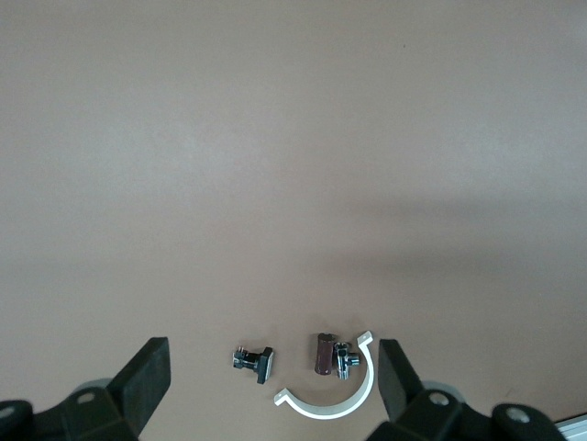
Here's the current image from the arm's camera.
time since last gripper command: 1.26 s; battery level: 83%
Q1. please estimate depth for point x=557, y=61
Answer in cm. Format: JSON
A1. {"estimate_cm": 54}

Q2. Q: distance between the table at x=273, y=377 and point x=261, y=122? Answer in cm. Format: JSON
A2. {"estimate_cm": 43}

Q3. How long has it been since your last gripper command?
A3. 1.26 s

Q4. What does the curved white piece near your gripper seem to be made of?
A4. Probably plastic

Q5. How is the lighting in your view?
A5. The lighting is soft and fairly dim, with faint glossy reflections on the pale surface.

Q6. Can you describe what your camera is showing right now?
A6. A mostly bare, light beige surface with a curved white piece, a small dark cylinder and two small black-and-metallic fittings near the bottom, between two black gripper fingers.

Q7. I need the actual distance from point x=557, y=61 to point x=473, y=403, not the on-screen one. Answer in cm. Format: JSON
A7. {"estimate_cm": 57}

